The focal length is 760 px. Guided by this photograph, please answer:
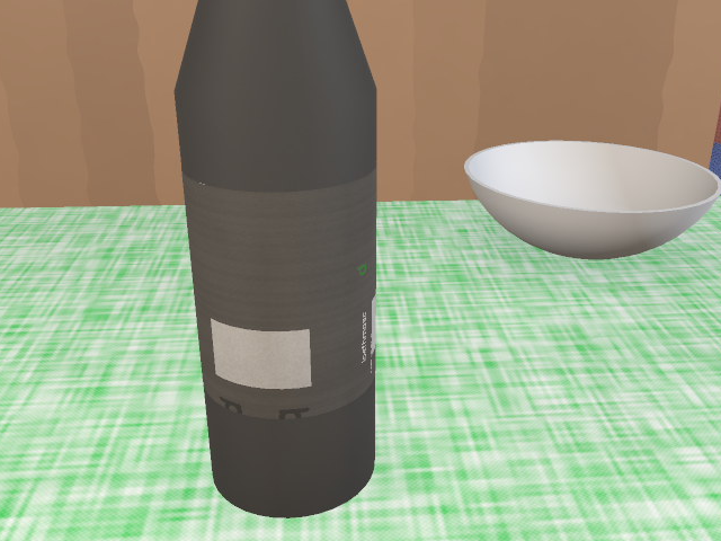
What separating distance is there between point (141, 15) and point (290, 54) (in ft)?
2.253

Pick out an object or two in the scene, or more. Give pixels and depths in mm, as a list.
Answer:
- bowl (590,188): 540 mm

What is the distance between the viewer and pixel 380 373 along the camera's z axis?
1.127 ft

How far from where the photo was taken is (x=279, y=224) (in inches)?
8.53

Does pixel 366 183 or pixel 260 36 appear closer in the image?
pixel 260 36

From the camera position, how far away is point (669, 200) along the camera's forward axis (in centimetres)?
50.1

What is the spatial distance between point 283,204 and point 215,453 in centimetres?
10.0

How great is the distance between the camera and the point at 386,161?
900 mm

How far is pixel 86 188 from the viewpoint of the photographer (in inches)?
35.14

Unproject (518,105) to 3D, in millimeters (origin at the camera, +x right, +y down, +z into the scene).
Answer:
(185, -193, 881)

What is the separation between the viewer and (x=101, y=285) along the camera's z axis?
1.415 ft

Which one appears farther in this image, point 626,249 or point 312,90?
point 626,249

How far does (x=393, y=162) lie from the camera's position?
0.901 meters

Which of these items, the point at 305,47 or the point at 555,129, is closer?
the point at 305,47

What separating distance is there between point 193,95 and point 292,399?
0.316ft

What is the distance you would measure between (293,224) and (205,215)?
0.027 m

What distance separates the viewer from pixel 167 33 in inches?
32.64

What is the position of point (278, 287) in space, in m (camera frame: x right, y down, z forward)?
(-0.024, 0.005, 0.224)
